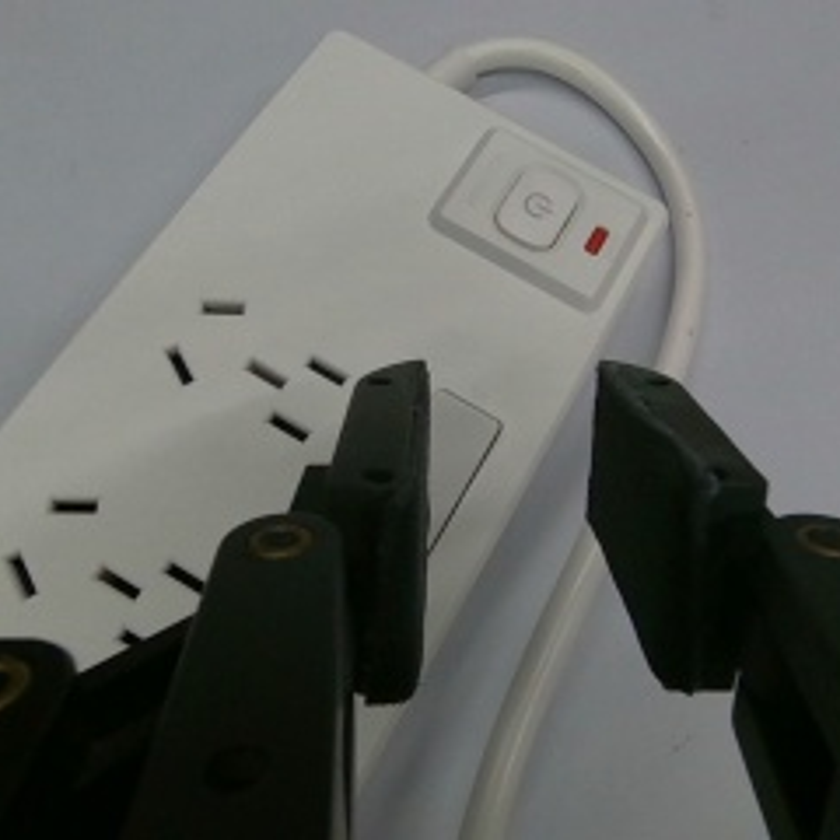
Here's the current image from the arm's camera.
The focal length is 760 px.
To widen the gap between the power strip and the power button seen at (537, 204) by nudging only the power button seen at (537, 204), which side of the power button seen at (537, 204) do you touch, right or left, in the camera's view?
left

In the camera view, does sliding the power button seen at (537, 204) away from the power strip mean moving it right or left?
right

